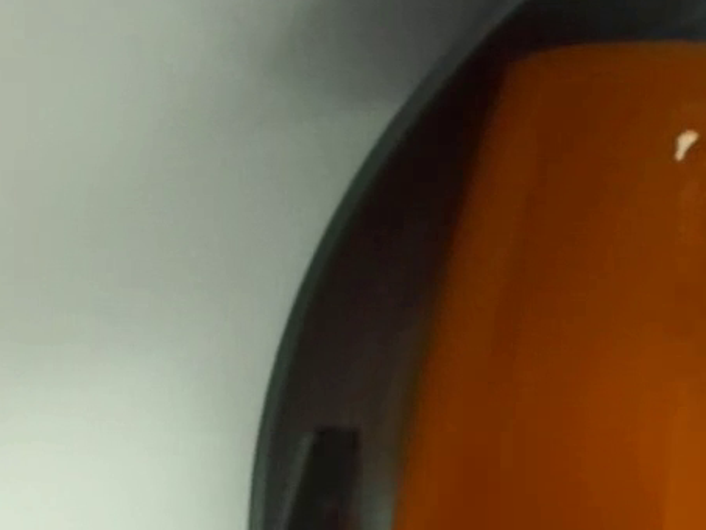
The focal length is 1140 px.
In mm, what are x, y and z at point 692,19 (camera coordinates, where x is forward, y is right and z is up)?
(179, 54, 39)

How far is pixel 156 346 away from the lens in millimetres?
217

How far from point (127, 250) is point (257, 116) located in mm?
35

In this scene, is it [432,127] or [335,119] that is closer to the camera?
[432,127]

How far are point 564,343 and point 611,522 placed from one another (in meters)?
0.024

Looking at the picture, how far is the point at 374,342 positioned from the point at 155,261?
0.050m

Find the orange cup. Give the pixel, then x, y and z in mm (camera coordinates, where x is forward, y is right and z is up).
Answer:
(656,367), at (142, 39, -13)

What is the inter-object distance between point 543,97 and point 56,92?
9.4 centimetres

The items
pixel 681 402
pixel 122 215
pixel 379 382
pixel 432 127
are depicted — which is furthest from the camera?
pixel 122 215

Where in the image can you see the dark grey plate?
(321, 295)

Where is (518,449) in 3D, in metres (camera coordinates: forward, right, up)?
(0.146, 0.022, -0.024)

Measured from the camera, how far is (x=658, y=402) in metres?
0.141

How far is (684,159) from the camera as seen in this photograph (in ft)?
0.484

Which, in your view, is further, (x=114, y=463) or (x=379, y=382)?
(x=114, y=463)

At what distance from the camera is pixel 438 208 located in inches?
7.01

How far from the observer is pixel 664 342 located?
0.142m

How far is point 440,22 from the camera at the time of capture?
0.203 metres

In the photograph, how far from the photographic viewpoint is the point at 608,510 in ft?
0.457

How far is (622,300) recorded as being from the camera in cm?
14.5
